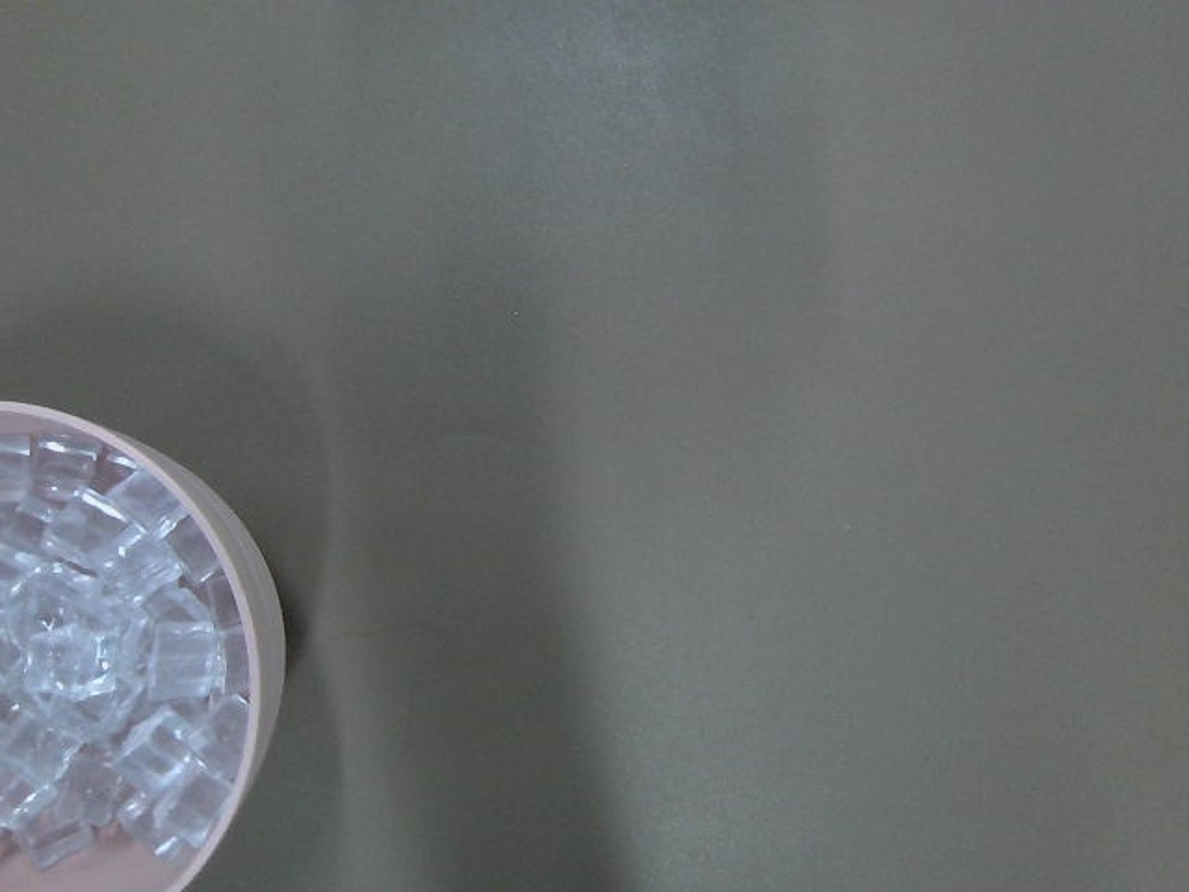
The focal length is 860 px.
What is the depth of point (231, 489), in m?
0.39
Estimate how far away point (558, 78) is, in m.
0.39
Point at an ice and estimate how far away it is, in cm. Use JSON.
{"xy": [182, 658], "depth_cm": 33.6}
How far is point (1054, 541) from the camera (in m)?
0.38
